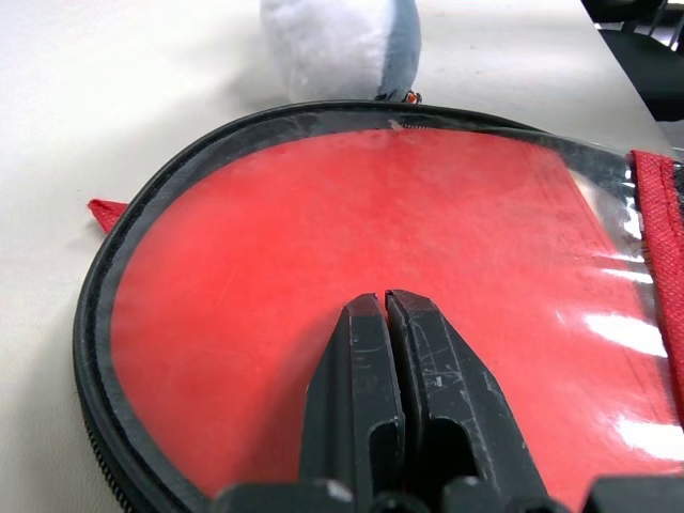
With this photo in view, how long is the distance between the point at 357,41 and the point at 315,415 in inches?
6.46

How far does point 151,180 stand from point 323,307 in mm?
70

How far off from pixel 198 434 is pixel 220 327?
1.03 inches

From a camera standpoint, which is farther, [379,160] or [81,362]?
[379,160]

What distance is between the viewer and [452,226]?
13.2cm

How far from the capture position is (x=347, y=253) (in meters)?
0.12

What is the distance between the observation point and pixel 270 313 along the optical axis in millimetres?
107

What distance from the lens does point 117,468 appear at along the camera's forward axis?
2.94 inches

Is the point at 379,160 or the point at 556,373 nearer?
the point at 556,373

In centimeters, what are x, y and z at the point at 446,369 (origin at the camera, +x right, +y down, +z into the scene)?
(1.6, 1.7, 6.7)

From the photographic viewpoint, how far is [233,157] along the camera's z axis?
0.15 metres

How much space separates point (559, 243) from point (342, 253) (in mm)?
69

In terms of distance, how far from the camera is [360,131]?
164 millimetres

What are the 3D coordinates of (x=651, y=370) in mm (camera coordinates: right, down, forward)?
(76, 27, 102)

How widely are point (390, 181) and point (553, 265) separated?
0.193 ft

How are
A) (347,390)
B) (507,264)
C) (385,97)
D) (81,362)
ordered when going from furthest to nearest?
1. (385,97)
2. (507,264)
3. (81,362)
4. (347,390)

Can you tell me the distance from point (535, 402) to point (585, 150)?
0.383 ft

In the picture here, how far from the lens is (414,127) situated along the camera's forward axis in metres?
0.17

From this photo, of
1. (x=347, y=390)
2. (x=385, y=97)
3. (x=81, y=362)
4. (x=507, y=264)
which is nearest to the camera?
(x=347, y=390)

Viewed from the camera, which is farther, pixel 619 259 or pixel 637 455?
pixel 619 259

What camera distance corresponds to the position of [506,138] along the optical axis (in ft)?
0.54

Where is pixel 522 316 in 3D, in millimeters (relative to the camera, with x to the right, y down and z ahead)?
(47, 14, 110)

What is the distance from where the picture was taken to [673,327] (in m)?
0.11
